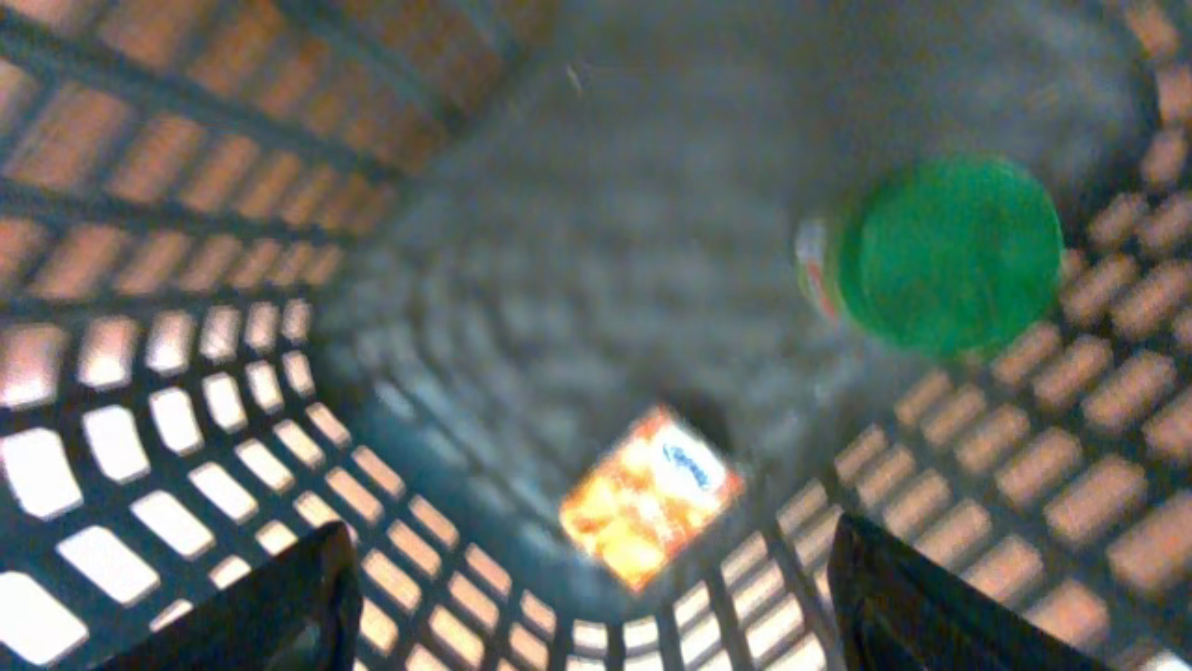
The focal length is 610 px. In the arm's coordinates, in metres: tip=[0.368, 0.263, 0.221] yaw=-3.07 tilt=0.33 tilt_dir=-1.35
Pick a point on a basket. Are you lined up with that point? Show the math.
Basket: pixel (168, 355)
Spot straight below the gripper: (617, 352)
Error right in the picture ≈ -0.156 m
Error up in the picture ≈ 0.010 m
Picture right, in the arm's axes = (cos(yaw), sin(yaw)) = (cos(-3.07), sin(-3.07)) = (-0.997, -0.072)
Picture up, in the arm's axes = (-sin(yaw), cos(yaw)) = (0.072, -0.997)
Move = error right · picture right + error up · picture up = -0.156 · (-0.997, -0.072) + 0.010 · (0.072, -0.997) = (0.156, 0.001) m
New position = tip + move = (0.368, 0.263) + (0.156, 0.001) = (0.524, 0.264) m
Length of the move = √(0.156² + 0.001²) = 0.156 m
Lined up (within 0.02 m)? 0.156 ≥ 0.02, so no
